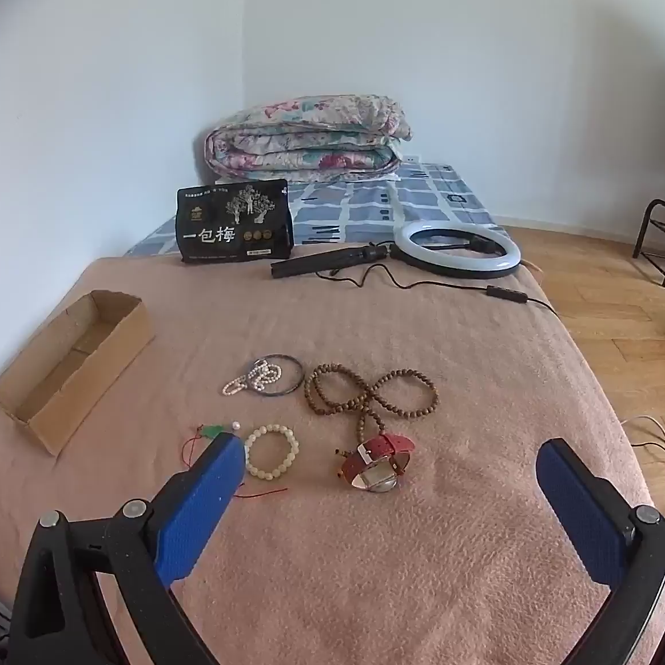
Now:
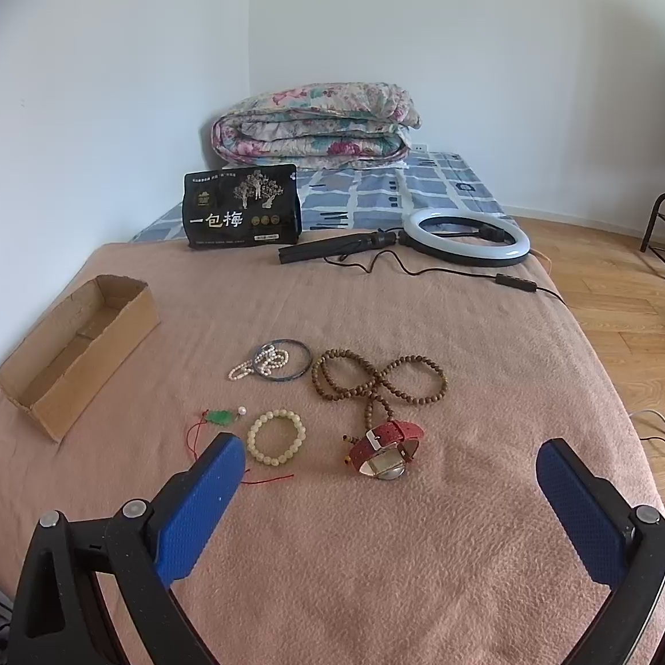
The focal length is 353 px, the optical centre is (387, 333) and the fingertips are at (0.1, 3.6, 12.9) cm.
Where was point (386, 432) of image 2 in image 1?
[377, 446]
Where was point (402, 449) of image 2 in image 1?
[393, 462]
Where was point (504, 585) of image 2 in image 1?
[496, 594]
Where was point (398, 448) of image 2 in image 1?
[389, 461]
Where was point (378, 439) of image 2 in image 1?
[369, 453]
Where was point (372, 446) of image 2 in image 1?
[363, 460]
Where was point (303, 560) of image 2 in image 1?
[298, 571]
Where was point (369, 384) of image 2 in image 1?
[361, 398]
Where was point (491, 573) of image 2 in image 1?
[484, 582]
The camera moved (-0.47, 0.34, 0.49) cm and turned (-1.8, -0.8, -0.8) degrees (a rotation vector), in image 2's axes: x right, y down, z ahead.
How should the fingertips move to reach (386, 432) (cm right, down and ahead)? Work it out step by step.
Same point in image 1: (377, 446)
Lens distortion: small
Without the rotation = (377, 446) rotated by (1.8, 0.8, 0.8) degrees = (381, 434)
Shift in x = 381 - 386 = -5 px, too small to triangulate
Depth by eye: about 26.8 cm
Right of the camera: about 0.0 cm
Down from the camera: about 7.8 cm
Offset = (right, down, depth) - fingertips = (0.0, 7.8, 26.8) - (0.1, 3.6, 12.9) = (-0.1, 4.2, 13.9) cm
Is that point where the fingertips would close? no
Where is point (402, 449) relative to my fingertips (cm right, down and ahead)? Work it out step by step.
Same point in image 1: (393, 462)
Lens distortion: small
Without the rotation = (393, 462) rotated by (1.8, 0.8, 0.8) degrees = (396, 450)
Shift in x = 396 - 402 = -6 px, too small to triangulate
Depth by eye: about 28.8 cm
Right of the camera: about 1.3 cm
Down from the camera: about 9.8 cm
Offset = (right, down, depth) - fingertips = (1.3, 9.8, 28.8) - (0.1, 3.6, 12.9) = (1.2, 6.2, 15.9) cm
Is that point where the fingertips would close? no
